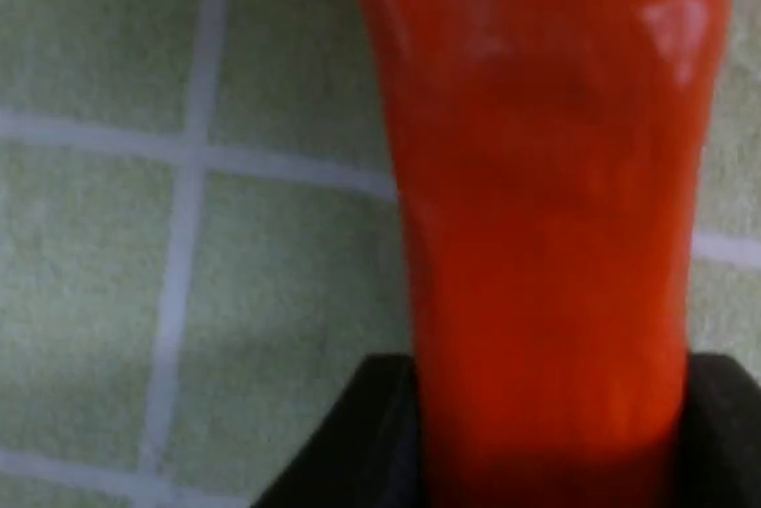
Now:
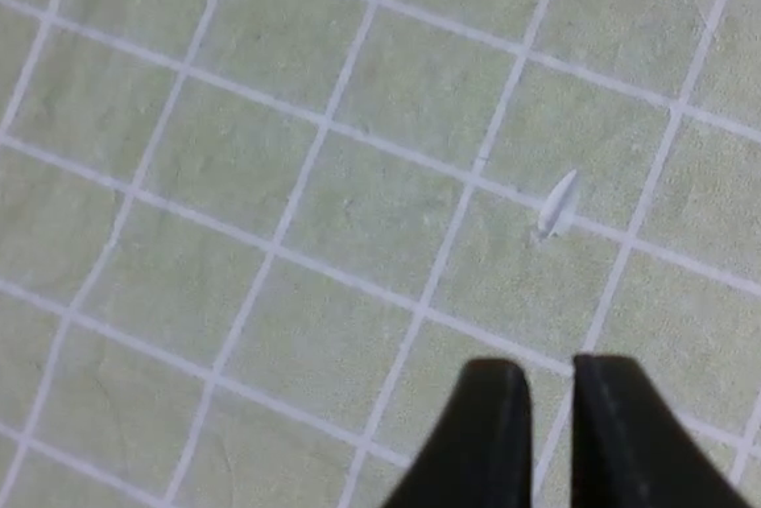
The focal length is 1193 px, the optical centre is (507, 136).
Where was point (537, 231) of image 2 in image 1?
out of view
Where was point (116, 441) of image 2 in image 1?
out of view
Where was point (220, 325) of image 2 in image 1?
out of view
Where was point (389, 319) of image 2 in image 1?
out of view
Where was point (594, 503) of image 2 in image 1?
on the gripper
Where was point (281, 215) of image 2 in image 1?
out of view
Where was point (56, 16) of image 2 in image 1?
out of view
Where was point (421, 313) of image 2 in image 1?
out of view
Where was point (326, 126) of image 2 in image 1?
out of view
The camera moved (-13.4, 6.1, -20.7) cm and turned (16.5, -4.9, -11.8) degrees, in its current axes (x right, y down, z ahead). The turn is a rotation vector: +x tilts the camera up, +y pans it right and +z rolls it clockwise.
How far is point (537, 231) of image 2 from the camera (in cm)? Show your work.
Match in image 1: out of view, so can't triangulate
Depth by eye ≈ 34.1 cm
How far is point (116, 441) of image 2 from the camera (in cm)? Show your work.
Match in image 1: out of view, so can't triangulate
Depth by eye ≈ 34.9 cm
